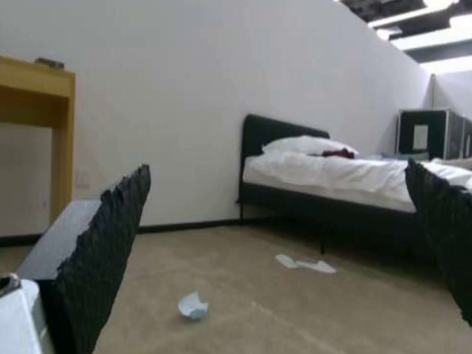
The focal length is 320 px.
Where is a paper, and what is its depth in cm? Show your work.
Location: (192, 309)
Edge pixels: (184, 297), (203, 316)
Size in pixels = √((203 - 184)² + (316 - 297)²) = 27 px
Real size ≈ 10.3 cm
Distance from the camera = focal length · real size / size in pixels = 320 · 10.3 / 27 = 122.1 cm
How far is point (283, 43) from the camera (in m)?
3.370
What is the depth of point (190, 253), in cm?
206.7
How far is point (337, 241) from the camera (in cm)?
274.5
